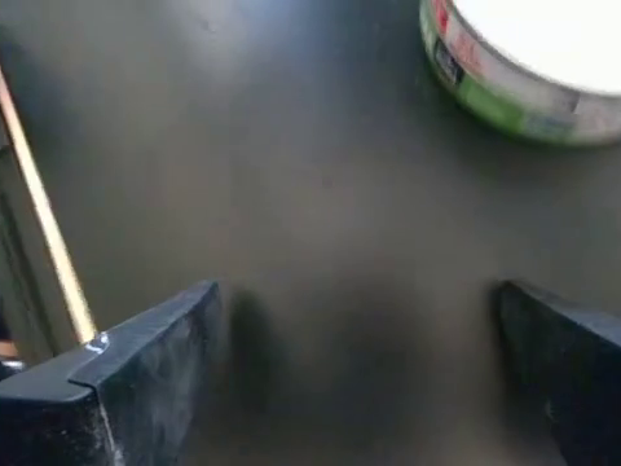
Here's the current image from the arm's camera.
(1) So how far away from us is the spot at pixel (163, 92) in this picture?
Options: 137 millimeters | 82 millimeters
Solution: 137 millimeters
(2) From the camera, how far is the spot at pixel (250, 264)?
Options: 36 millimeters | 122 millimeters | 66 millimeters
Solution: 122 millimeters
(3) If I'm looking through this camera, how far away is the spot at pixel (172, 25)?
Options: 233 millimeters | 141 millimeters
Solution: 141 millimeters
